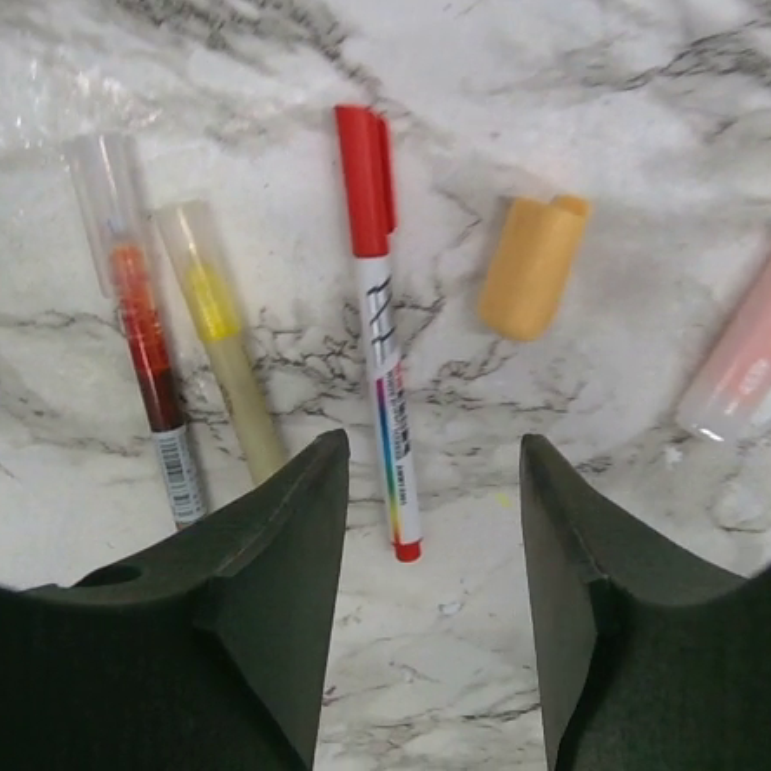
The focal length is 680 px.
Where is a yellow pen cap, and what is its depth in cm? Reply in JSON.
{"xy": [184, 223], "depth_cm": 19.3}
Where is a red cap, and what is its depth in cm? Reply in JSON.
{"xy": [362, 129], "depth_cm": 18.5}
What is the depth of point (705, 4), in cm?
20.2
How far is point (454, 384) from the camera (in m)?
0.220
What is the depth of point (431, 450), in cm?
22.5
